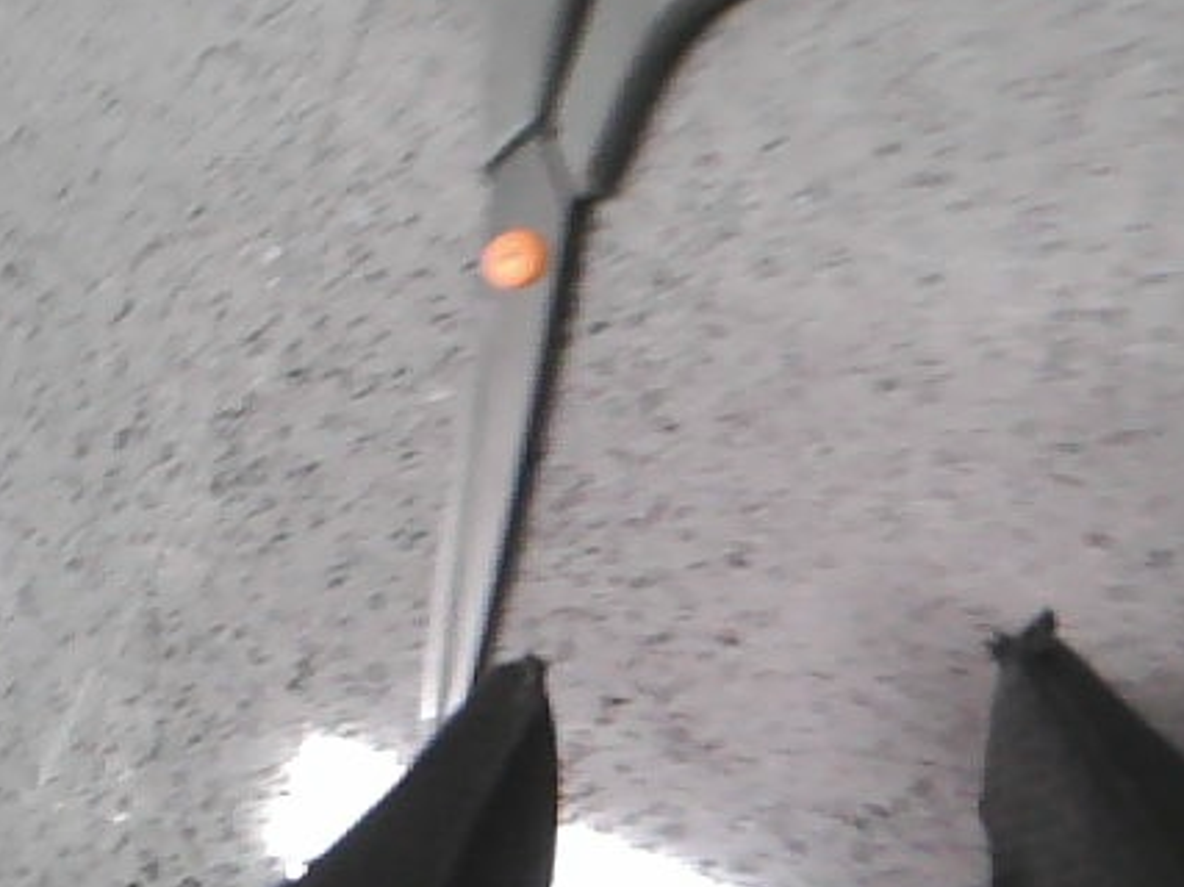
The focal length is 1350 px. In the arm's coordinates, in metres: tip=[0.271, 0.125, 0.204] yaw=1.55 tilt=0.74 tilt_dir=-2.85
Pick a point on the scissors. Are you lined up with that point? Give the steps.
Scissors: at (597, 9)
Where the gripper would land if lowered straight down: (950, 792)
Gap right in the picture ≈ -0.051 m
Gap up in the picture ≈ 0.134 m
Picture right, in the arm's axes = (cos(yaw), sin(yaw)) = (cos(1.55), sin(1.55)) = (0.021, 1.000)
Picture up, in the arm's axes = (-sin(yaw), cos(yaw)) = (-1.000, 0.021)
Move = gap right × picture right + gap up × picture up = -0.051 × (0.021, 1.000) + 0.134 × (-1.000, 0.021) = (-0.135, -0.048) m
New position = tip + move = (0.271, 0.125) + (-0.135, -0.048) = (0.136, 0.077) m
Distance to move = √((-0.135)² + (-0.048)²) = 0.143 m
Lined up (within 0.02 m)? 0.143 ≥ 0.02, so no
